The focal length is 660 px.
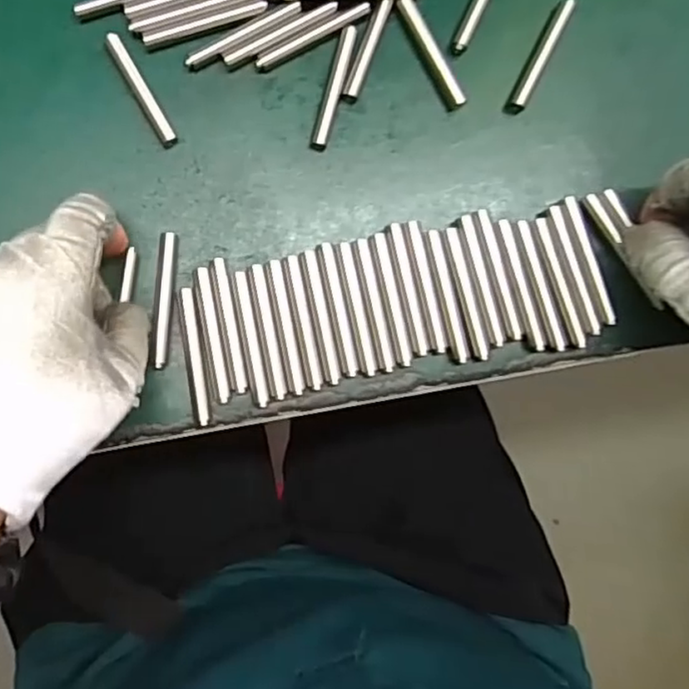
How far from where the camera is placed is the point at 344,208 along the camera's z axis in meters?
0.296

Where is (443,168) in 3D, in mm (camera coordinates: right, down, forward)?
(43, -82, 304)

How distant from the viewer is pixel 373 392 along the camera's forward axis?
0.293 metres

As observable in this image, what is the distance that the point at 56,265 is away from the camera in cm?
21.6

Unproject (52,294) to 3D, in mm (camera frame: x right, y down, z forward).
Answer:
(-99, -18, 211)

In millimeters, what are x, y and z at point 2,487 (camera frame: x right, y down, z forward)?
(-105, 43, 195)

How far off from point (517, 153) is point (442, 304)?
0.263 ft

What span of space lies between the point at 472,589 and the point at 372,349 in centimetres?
19.8

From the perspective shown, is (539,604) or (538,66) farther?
(539,604)

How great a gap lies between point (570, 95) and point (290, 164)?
0.133 m

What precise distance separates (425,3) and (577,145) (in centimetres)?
9.6

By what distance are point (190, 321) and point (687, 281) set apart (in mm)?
195

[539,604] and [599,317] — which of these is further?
[539,604]

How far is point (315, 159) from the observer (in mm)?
295

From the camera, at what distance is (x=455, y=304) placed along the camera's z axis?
0.296m

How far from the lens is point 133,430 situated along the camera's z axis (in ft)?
0.914

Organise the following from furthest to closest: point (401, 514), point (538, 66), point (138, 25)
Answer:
point (401, 514)
point (538, 66)
point (138, 25)

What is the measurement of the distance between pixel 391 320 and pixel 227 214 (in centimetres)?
8.6

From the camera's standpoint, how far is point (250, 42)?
28.4cm

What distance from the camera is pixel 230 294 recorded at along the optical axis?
0.282 meters

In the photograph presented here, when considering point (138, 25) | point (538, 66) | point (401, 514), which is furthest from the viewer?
point (401, 514)

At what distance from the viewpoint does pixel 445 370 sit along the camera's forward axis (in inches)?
11.73

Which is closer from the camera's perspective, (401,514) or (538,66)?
(538,66)
